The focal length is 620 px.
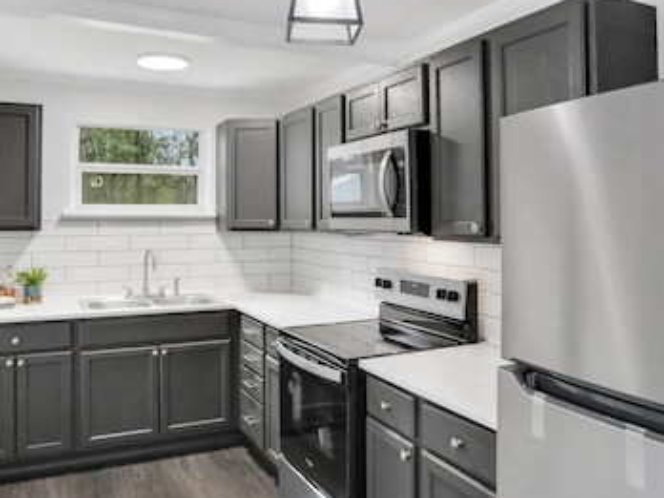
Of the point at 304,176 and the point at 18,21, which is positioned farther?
the point at 304,176

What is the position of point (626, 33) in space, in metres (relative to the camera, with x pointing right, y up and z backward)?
(0.94, 0.68, -1.88)

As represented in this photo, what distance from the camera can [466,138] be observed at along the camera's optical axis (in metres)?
2.34

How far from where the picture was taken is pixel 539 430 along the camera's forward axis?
1.38m

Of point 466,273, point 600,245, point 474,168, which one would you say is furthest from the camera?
point 466,273

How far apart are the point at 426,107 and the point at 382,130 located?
0.37 m

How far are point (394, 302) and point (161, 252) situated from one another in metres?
2.09

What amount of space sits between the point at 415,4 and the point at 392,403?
171 cm

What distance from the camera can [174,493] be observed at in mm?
3426

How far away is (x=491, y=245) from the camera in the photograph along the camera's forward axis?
2.74 metres

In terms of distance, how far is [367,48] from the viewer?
330 cm

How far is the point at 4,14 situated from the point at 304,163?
1.73 meters

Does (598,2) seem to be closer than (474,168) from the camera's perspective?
Yes

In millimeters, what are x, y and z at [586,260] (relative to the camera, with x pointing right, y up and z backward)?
(526, -23, -1249)

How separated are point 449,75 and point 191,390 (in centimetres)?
256

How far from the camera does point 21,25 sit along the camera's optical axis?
3078 mm

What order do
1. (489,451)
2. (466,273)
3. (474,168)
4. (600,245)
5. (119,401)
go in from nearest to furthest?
(600,245) < (489,451) < (474,168) < (466,273) < (119,401)

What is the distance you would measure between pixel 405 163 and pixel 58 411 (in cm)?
253

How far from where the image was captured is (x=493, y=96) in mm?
2207

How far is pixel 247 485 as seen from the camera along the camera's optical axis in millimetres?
3505

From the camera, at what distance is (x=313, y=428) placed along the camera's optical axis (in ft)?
9.25

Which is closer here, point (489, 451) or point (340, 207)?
point (489, 451)

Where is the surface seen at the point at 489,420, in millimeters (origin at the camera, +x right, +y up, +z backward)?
(448, -482, -1757)
